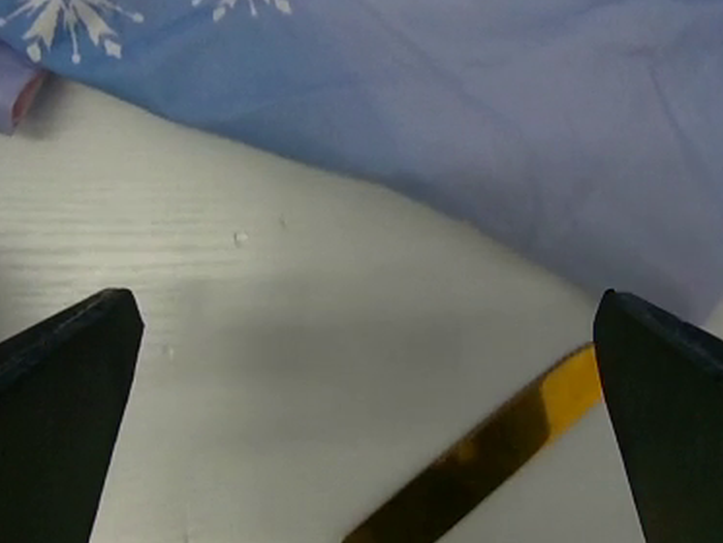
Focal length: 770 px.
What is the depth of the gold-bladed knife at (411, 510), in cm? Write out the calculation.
Real size ~ 1.7 cm
Edge pixels: (396, 493), (437, 540)
Size in pixels = sqrt((437 - 396)**2 + (540 - 493)**2) = 62 px
Depth = focal length * real size / size in pixels = 770 * 1.7 / 62 = 21.1 cm
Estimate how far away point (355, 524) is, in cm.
20.1
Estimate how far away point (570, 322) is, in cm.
21.5
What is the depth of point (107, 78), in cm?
19.5
